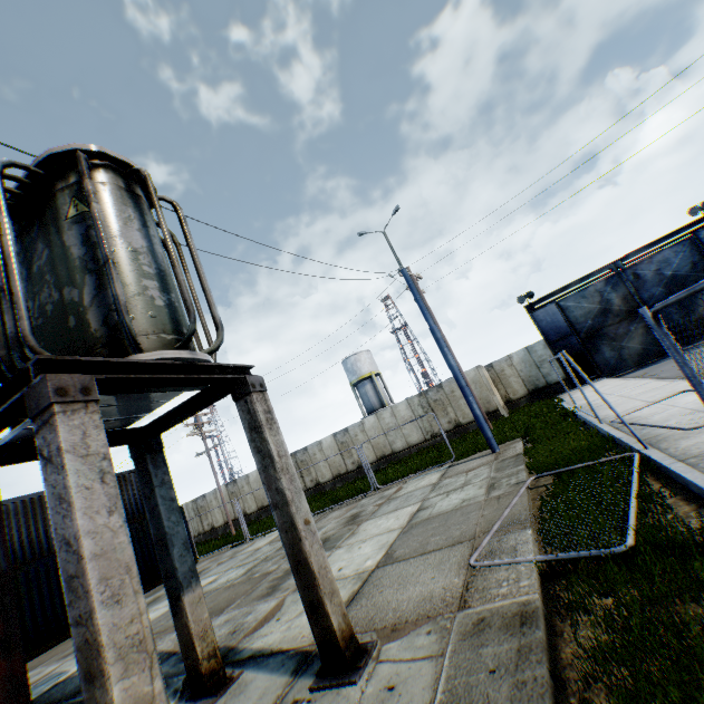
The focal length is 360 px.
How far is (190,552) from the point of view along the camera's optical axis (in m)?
5.14

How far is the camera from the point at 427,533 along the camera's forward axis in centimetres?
715

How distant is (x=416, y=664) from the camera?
11.4 ft

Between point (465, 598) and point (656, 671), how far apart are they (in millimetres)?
2122

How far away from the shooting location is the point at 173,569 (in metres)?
4.89

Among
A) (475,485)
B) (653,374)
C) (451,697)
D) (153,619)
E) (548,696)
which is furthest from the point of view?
(653,374)

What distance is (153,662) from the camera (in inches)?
93.9

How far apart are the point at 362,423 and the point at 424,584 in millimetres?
19793

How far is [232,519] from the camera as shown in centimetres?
2888

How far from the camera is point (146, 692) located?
2.28m

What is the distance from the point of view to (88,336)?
3.72 m

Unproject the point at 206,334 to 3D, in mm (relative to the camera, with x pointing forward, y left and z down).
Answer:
(5214, 2116, -256)

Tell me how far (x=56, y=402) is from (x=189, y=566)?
11.8 ft

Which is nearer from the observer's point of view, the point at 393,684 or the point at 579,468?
the point at 393,684

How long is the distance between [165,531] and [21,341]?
313 centimetres

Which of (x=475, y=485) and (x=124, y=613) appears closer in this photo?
(x=124, y=613)

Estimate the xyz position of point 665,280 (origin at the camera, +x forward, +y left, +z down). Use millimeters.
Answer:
(21013, -18500, -4196)

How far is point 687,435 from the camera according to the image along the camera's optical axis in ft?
20.5

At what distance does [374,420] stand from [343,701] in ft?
69.3

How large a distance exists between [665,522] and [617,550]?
72 cm

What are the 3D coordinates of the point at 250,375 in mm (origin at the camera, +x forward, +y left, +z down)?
(4769, 1354, 317)

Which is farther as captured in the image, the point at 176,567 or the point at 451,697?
the point at 176,567

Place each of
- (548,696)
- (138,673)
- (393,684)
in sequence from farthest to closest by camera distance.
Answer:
(393,684)
(548,696)
(138,673)
